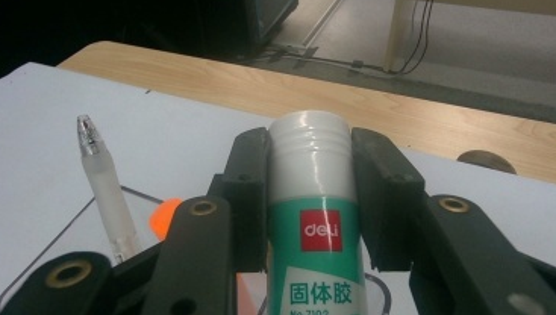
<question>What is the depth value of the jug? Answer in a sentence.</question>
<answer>I can't tell, because I don't see any jug.</answer>
